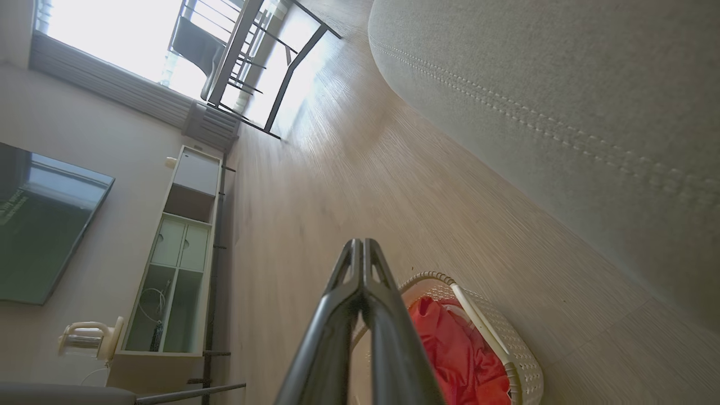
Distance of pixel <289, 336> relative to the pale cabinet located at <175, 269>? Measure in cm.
90.4 centimetres.
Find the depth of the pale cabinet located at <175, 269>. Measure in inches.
57.9 inches.
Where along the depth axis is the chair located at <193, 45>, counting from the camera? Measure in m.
2.527 metres.
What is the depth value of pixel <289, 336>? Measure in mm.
971 millimetres.
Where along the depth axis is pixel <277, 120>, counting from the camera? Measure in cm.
187.5 centimetres.
